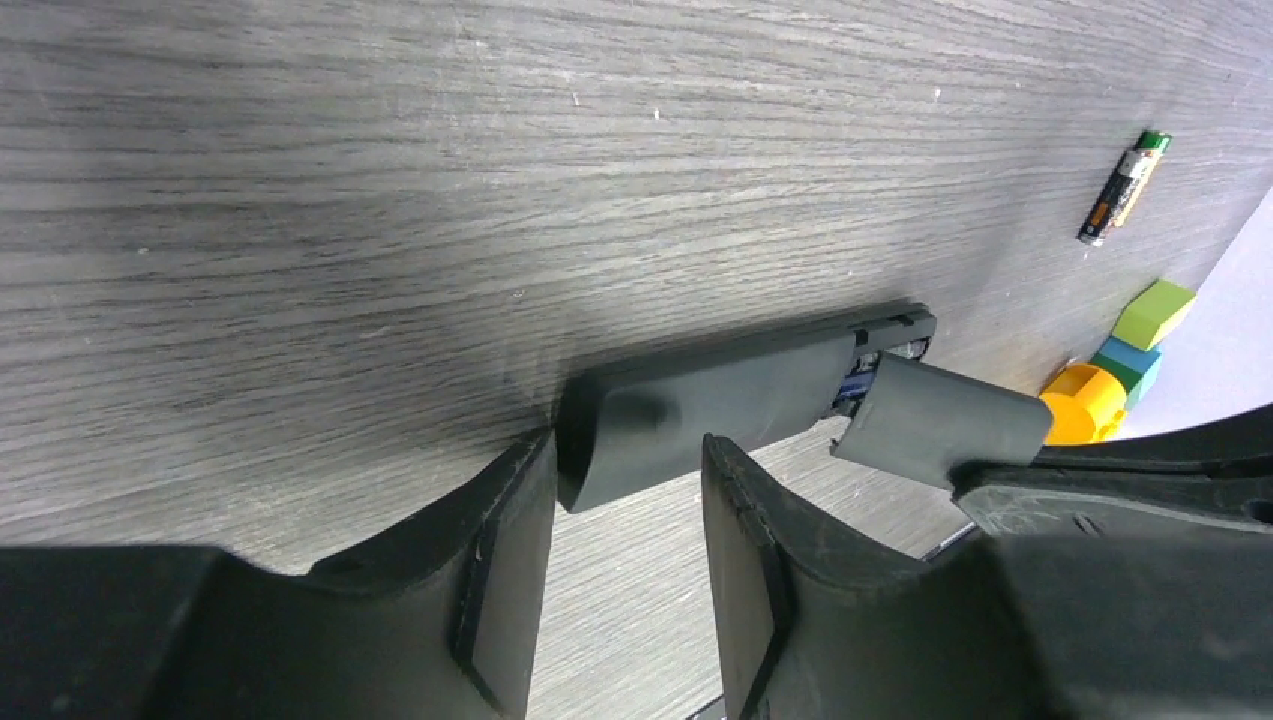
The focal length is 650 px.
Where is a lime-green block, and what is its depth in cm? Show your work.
Pixel: (1155, 311)
Endpoints: (1126, 342), (1181, 287)
Size in the image = √((1181 - 1126)² + (342 - 287)²) = 78 px
Physical size ≈ 5.7 cm
Depth = focal length · physical size / size in the image = 650 · 5.7 / 78 = 47.5 cm
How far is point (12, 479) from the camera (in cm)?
8.9
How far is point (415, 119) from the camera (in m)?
0.10
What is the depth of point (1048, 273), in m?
0.31
